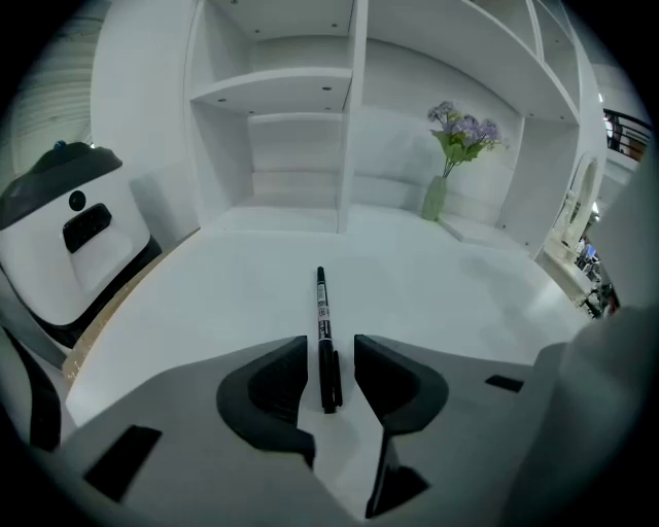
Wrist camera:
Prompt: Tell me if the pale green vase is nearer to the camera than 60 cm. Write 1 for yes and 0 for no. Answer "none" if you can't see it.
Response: 1

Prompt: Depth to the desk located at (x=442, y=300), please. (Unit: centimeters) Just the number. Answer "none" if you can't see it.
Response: 17.3

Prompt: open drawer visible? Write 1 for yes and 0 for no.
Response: 0

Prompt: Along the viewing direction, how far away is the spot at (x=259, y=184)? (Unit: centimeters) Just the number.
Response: 44.1

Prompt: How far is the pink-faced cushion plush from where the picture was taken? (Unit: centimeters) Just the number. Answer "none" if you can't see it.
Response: none

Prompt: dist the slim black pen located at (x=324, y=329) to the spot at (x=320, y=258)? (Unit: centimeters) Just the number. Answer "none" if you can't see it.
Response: 11.4

